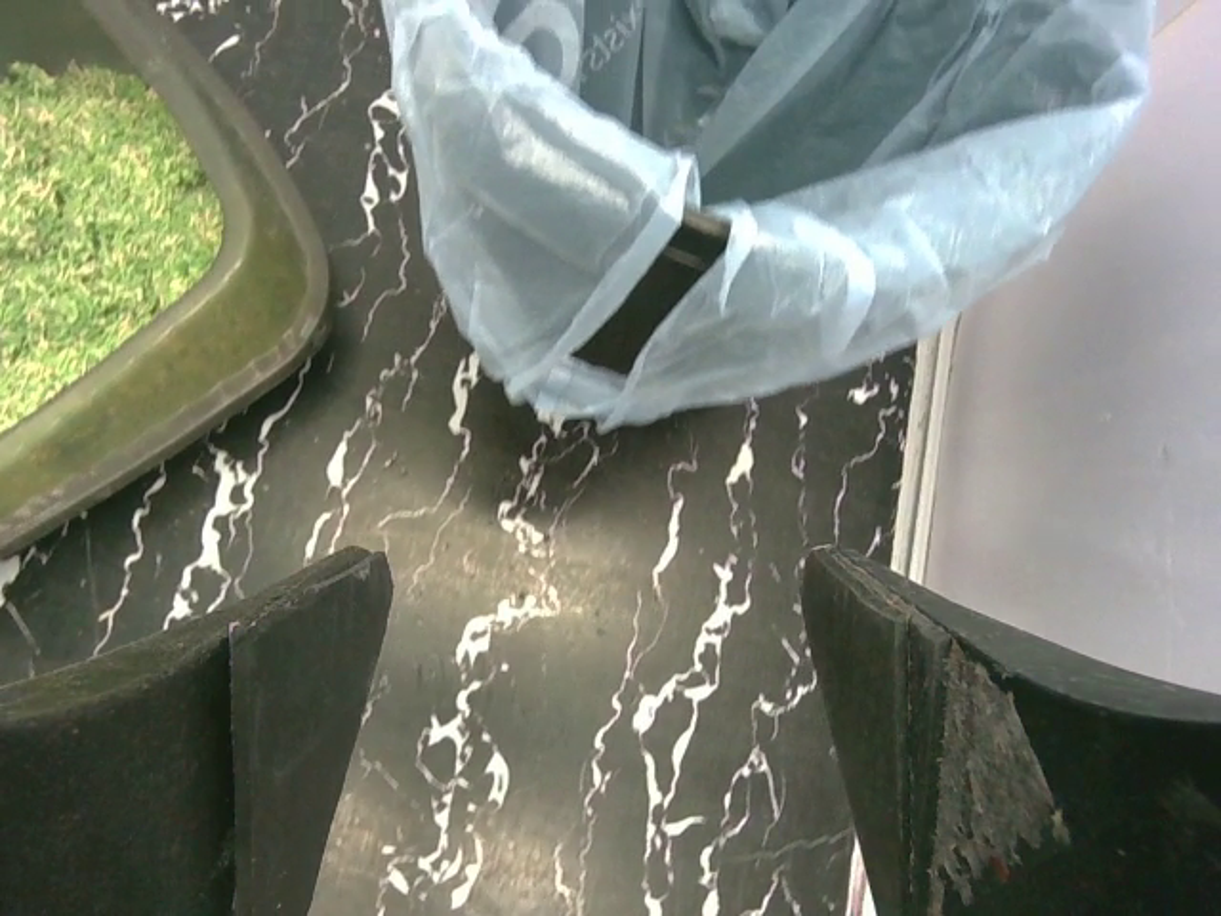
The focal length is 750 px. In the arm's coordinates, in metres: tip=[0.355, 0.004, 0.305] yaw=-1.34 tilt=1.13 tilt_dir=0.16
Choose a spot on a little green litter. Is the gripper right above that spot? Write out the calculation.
Little green litter: at (111, 220)
Going straight down, the gripper lands at: (501, 615)
Gap right in the picture ~ -0.220 m
Gap up in the picture ~ 0.207 m
Picture right, in the arm's axes = (cos(yaw), sin(yaw)) = (cos(-1.34), sin(-1.34)) = (0.229, -0.973)
Picture up, in the arm's axes = (-sin(yaw), cos(yaw)) = (0.973, 0.229)
Move = gap right * picture right + gap up * picture up = -0.220 * (0.229, -0.973) + 0.207 * (0.973, 0.229) = (0.151, 0.261) m
New position = tip + move = (0.355, 0.004) + (0.151, 0.261) = (0.506, 0.265) m
Length of the move = sqrt(0.151**2 + 0.261**2) = 0.302 m
Lined up (within 0.02 m)? 0.302 >= 0.02, so no
